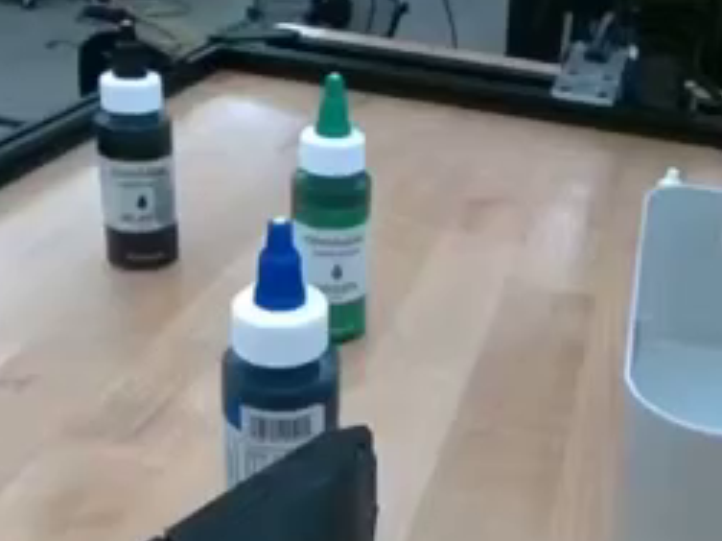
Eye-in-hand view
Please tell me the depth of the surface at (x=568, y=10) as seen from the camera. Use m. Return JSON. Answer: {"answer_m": 1.066}
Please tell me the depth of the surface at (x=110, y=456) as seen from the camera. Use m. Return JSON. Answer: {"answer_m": 0.364}
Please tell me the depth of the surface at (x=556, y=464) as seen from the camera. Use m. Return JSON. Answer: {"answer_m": 0.359}
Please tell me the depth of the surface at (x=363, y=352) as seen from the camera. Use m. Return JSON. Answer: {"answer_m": 0.428}
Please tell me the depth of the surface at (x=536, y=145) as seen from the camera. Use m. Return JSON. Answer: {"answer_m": 0.681}
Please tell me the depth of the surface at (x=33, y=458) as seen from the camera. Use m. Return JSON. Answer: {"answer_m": 0.362}
